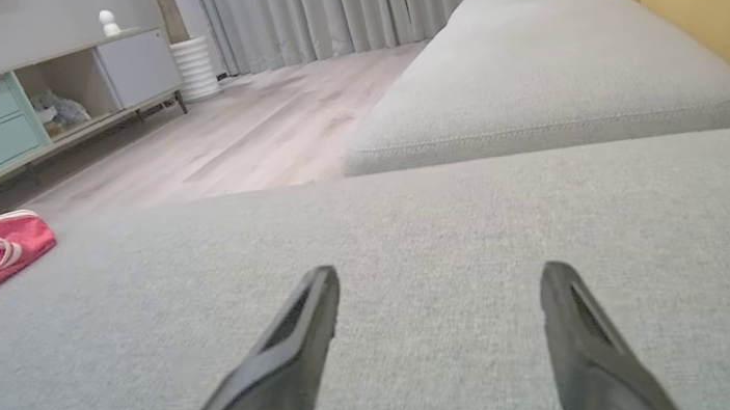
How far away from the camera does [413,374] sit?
225mm

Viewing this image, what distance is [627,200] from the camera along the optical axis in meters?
0.305

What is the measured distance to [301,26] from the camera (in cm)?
396.0

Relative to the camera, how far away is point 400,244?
1.077 ft

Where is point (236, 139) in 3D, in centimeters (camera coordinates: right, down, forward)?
(-56.1, -28.6, 238.4)

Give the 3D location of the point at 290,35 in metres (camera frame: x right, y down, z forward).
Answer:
(-0.543, -1.257, 4.006)

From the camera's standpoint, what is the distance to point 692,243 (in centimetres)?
24.9

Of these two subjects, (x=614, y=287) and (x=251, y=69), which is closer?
(x=614, y=287)

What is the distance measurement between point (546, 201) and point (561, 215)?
22 millimetres

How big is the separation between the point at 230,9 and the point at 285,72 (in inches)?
26.94

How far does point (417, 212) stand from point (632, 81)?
429 mm

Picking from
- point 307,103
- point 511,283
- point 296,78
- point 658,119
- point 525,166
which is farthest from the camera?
point 296,78

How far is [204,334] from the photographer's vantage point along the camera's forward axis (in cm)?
30.1

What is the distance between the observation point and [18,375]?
0.323 m

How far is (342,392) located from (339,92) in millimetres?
2614

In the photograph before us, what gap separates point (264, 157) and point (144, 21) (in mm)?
2030

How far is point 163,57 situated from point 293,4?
3.935ft

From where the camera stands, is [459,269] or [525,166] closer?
[459,269]

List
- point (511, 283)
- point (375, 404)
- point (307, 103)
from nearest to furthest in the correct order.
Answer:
point (375, 404)
point (511, 283)
point (307, 103)

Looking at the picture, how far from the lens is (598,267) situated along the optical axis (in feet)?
0.824

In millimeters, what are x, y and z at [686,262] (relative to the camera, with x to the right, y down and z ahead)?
(161, 28, 236)

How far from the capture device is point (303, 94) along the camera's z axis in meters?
2.912

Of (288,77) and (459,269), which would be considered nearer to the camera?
(459,269)
